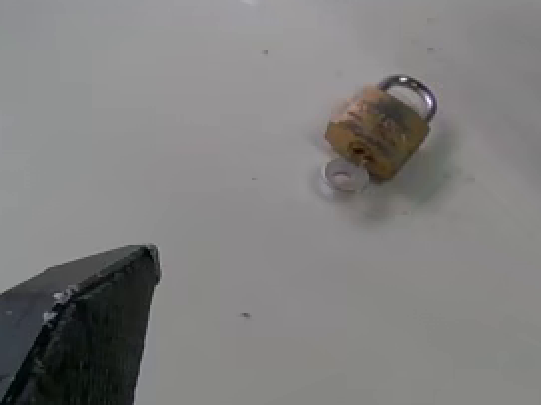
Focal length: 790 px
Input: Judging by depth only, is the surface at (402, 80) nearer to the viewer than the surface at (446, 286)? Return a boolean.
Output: False
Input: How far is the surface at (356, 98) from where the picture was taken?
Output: 229 mm
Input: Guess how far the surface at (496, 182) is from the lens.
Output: 232 mm
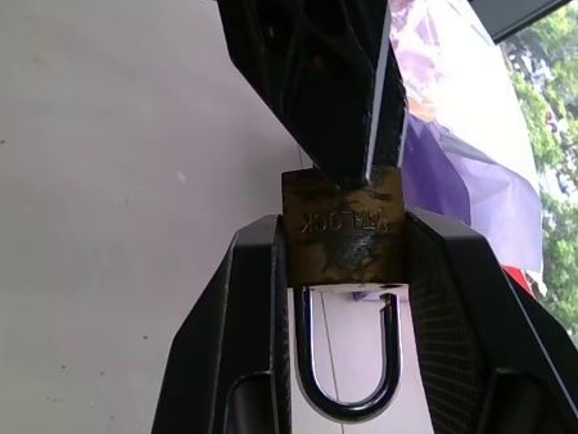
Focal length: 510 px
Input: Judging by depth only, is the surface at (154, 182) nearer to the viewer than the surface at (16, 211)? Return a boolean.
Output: False
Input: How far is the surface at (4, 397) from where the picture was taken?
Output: 157 mm
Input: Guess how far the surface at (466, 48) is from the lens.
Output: 407 mm
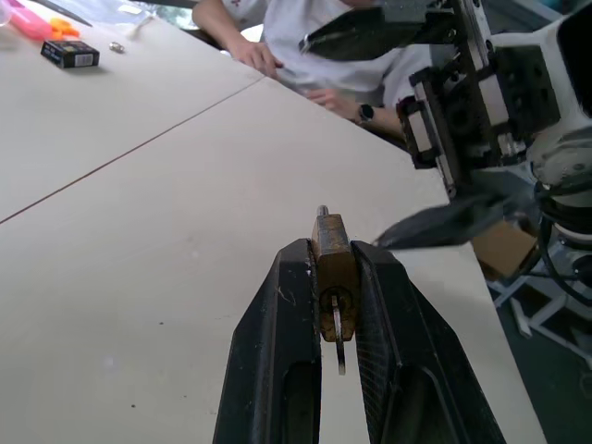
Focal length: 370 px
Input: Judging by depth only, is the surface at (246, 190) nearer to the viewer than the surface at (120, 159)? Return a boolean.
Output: False
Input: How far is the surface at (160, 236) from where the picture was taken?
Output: 247 mm
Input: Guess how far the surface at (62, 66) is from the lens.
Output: 359 mm
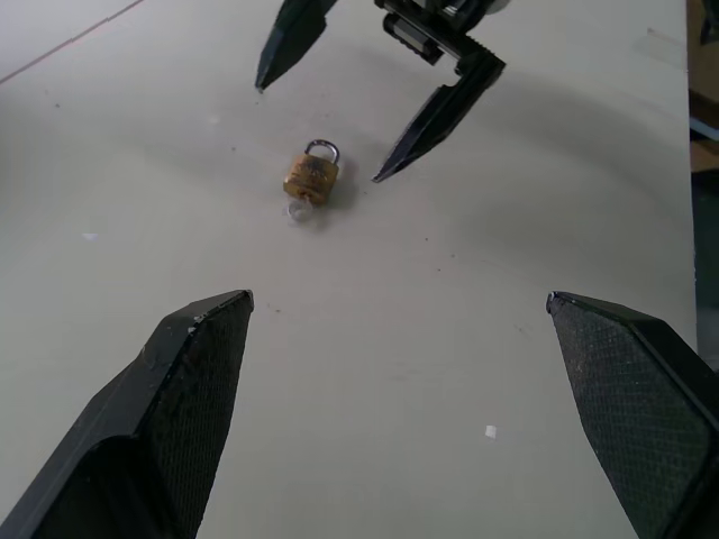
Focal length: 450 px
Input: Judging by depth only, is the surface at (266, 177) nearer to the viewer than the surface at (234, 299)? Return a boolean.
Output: False
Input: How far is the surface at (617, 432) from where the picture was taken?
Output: 75 mm
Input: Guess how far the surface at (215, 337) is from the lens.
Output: 78 mm
